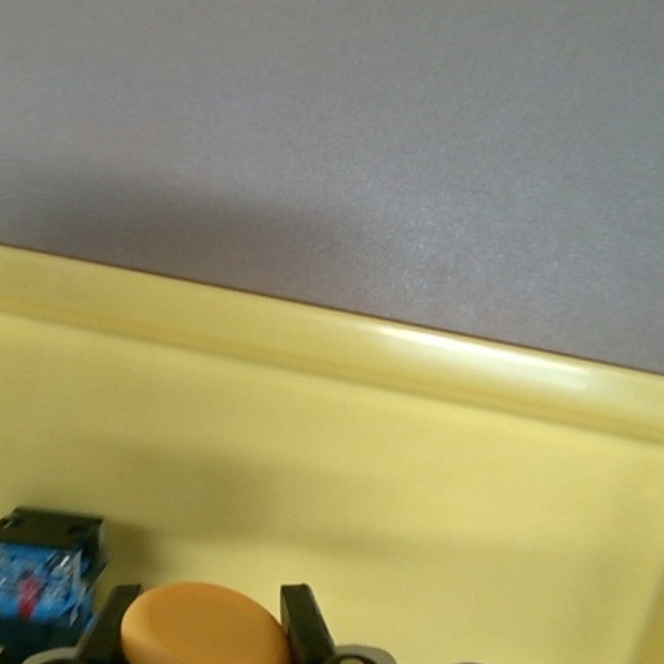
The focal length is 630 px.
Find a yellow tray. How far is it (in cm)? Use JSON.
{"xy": [540, 517], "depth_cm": 20.9}
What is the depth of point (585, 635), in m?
0.22
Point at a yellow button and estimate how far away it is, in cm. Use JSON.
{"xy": [198, 640], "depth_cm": 12.9}
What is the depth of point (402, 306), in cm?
19.8
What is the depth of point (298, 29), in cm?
18.3
